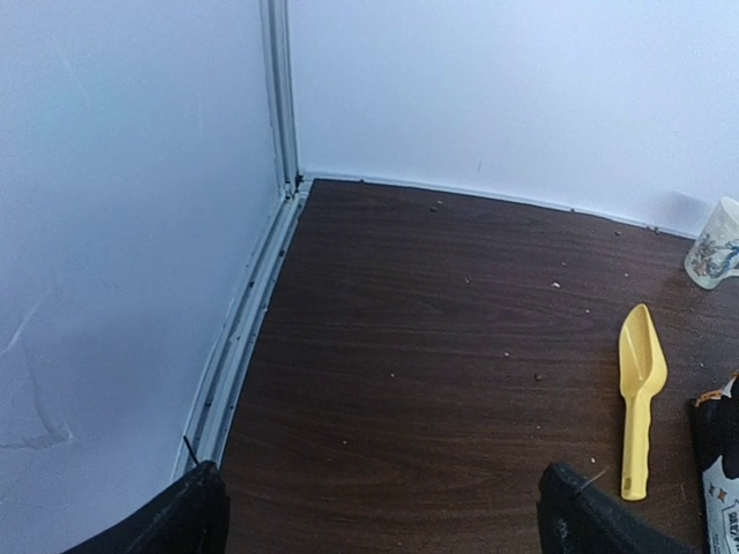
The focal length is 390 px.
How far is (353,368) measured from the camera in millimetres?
391

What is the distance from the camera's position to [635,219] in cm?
60.8

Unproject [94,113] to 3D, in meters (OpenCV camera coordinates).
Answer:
(-0.190, -0.116, 0.191)

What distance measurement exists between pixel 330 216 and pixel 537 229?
0.31 meters

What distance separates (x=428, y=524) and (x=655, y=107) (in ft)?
2.12

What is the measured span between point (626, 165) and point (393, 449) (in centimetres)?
57.7

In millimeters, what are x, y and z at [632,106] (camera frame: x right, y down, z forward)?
(390, -280, 466)

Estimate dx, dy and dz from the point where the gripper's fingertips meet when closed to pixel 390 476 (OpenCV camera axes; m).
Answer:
(0.009, 0.116, 0.228)

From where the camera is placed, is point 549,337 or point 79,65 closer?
point 79,65

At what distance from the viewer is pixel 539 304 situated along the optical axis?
46.0cm

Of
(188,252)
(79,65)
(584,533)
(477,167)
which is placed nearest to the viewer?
(584,533)

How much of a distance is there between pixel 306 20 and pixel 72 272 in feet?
1.46

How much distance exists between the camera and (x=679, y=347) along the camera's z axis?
1.390ft

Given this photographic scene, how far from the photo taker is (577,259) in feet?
1.71

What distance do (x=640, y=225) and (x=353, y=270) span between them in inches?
20.92

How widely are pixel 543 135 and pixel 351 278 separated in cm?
37.2

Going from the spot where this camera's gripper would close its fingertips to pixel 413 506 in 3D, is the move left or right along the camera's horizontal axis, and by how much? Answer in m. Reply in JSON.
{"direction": "right", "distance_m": 0.029}

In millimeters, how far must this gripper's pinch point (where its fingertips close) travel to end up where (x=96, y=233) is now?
252

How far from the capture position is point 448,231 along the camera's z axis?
53.8 centimetres

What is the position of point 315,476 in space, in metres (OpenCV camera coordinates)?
(-0.057, 0.168, 0.317)

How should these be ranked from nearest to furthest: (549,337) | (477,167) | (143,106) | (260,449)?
(143,106) → (260,449) → (549,337) → (477,167)

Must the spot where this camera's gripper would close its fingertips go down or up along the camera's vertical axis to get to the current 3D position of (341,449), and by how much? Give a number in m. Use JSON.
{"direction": "down", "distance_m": 0.095}

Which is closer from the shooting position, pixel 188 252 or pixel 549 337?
pixel 188 252

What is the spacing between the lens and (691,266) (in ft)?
1.67

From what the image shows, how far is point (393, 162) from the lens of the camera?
23.85 inches

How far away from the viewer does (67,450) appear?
7.47 inches
